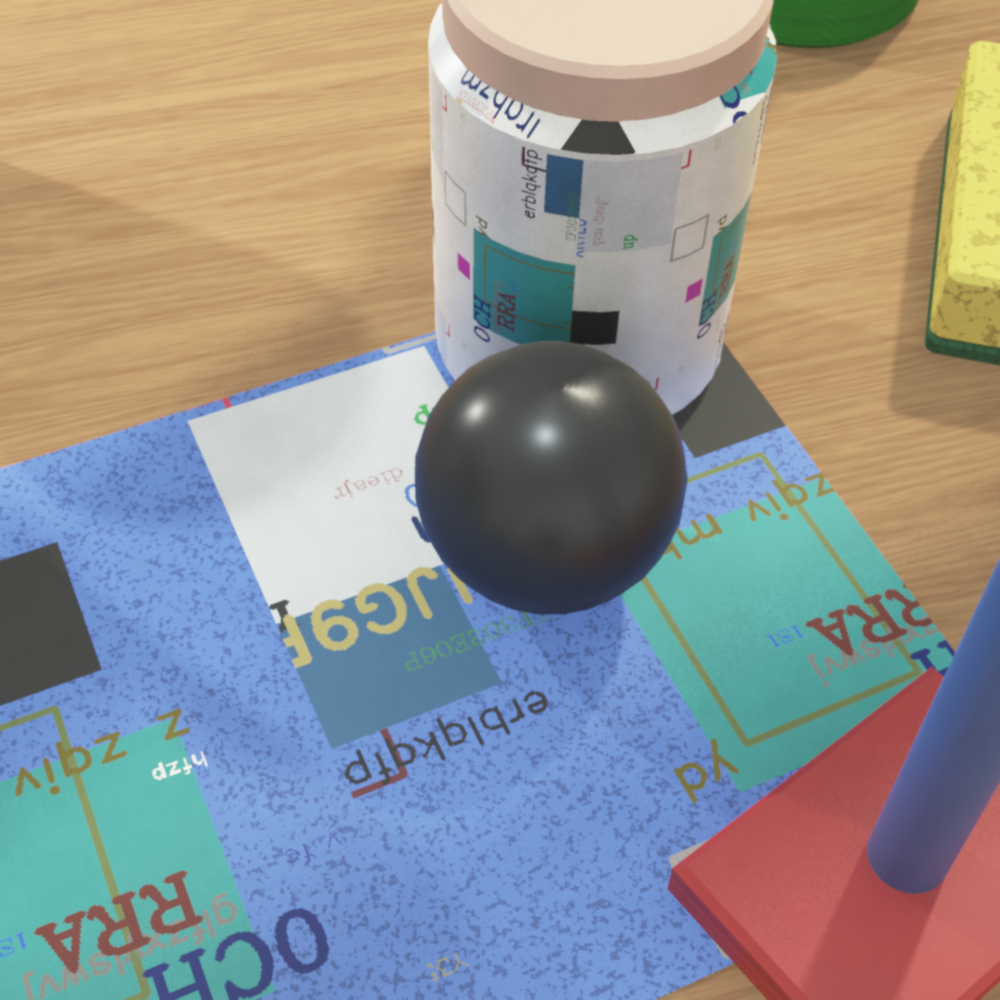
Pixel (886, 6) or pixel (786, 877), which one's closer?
Pixel (786, 877)
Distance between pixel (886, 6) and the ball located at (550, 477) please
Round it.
28 centimeters
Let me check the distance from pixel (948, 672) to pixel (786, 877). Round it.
8 centimeters
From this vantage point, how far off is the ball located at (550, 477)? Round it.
34 centimeters
